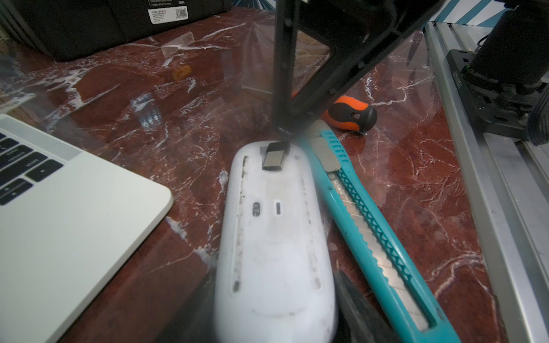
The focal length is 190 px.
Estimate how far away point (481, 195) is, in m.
0.139
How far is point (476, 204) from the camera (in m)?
0.137
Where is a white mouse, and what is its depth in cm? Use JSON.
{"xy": [275, 294], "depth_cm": 7.5}
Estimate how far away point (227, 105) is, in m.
0.212
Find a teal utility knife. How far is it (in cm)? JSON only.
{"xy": [420, 323], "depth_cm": 8.6}
